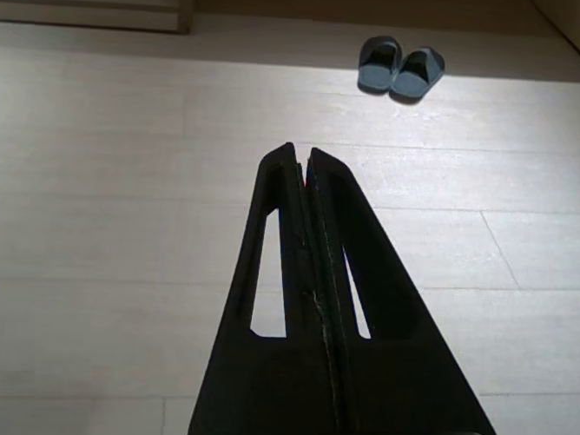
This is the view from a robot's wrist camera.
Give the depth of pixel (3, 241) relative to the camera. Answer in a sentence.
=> In camera coordinates, pixel (3, 241) has a depth of 91.5 centimetres.
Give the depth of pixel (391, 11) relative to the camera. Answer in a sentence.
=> In camera coordinates, pixel (391, 11) has a depth of 175.4 centimetres.
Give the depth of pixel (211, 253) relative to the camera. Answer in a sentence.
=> In camera coordinates, pixel (211, 253) has a depth of 96.7 centimetres.
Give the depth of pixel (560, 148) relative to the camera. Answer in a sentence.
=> In camera coordinates, pixel (560, 148) has a depth of 135.2 centimetres.
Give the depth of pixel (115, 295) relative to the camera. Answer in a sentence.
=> In camera coordinates, pixel (115, 295) has a depth of 87.7 centimetres.
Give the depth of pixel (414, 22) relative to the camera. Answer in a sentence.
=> In camera coordinates, pixel (414, 22) has a depth of 172.5 centimetres.
